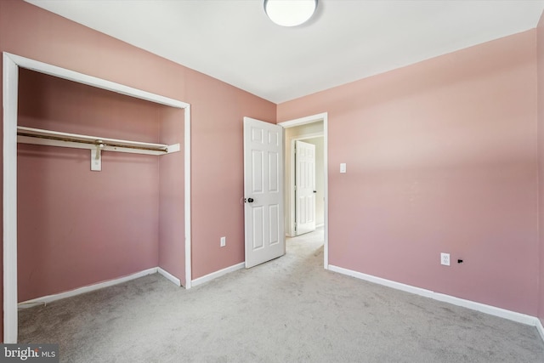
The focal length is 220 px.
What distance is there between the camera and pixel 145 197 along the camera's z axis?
9.32 ft

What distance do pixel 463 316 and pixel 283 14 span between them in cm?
287

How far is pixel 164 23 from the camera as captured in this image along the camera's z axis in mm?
1749

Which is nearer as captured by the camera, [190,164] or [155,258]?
[190,164]

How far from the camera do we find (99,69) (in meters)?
1.82

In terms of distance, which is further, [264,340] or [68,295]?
[68,295]

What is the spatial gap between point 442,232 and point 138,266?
3.49 metres

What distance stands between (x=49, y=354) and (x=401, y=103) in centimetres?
367

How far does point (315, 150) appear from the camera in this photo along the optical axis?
5383 millimetres

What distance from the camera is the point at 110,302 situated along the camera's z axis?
218 cm

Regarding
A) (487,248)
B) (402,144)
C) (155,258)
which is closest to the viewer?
(487,248)

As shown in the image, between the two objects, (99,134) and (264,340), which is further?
(99,134)

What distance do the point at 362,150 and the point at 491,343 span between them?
1.96 m

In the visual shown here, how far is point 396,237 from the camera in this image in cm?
244

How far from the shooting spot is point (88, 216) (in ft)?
7.86

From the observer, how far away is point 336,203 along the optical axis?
9.50 ft

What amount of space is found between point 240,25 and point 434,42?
5.75ft

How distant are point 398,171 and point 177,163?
2525 mm

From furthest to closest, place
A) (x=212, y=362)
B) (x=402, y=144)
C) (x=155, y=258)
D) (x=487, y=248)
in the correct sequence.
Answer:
1. (x=155, y=258)
2. (x=402, y=144)
3. (x=487, y=248)
4. (x=212, y=362)

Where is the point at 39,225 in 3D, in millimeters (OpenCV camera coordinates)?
(-2220, 422, 2092)

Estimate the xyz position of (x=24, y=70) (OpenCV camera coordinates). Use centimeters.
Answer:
(-227, -101, 201)

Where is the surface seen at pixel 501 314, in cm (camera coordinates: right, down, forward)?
(199, 115, 190)

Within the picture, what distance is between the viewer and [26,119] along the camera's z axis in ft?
6.68
